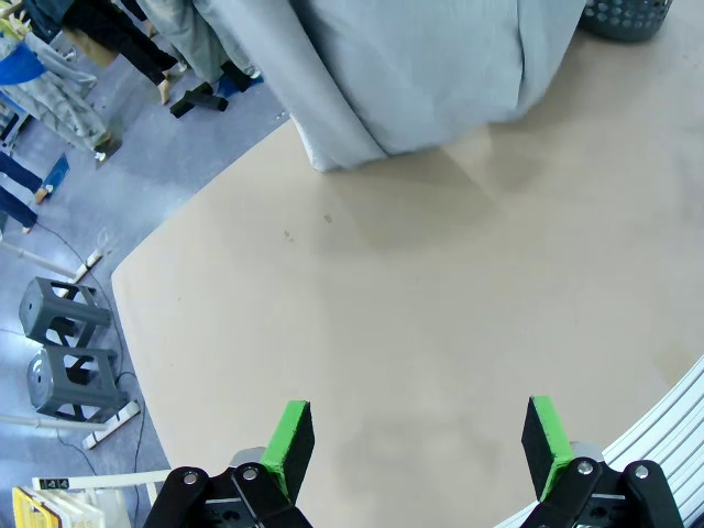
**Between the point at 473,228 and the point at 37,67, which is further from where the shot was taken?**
the point at 37,67

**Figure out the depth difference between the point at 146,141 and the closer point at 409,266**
155.0 centimeters

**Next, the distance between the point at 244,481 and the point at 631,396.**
39.5 centimeters

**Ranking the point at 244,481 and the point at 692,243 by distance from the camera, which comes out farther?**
the point at 692,243

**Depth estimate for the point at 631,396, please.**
31.8 centimeters

